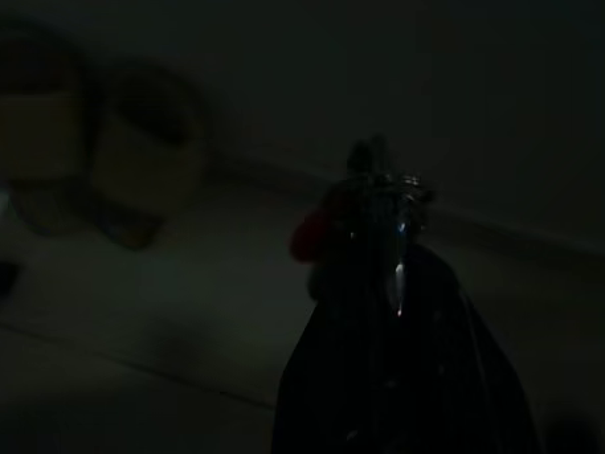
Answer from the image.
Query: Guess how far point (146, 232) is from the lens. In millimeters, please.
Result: Its depth is about 662 mm.
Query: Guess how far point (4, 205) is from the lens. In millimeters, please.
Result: Its depth is about 607 mm.
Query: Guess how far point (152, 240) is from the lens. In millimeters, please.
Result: Its depth is about 684 mm.
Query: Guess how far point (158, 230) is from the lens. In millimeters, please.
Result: Its depth is about 682 mm.
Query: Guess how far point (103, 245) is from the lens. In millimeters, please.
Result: Its depth is about 682 mm.
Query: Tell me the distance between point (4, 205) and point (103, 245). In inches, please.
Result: Best guess: 4.7 in.
